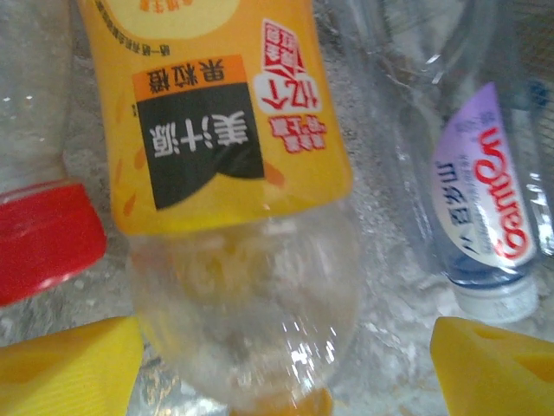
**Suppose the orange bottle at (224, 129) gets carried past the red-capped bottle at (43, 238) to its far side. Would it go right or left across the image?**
left

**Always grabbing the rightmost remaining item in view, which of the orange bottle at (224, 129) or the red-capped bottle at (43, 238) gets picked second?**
the red-capped bottle

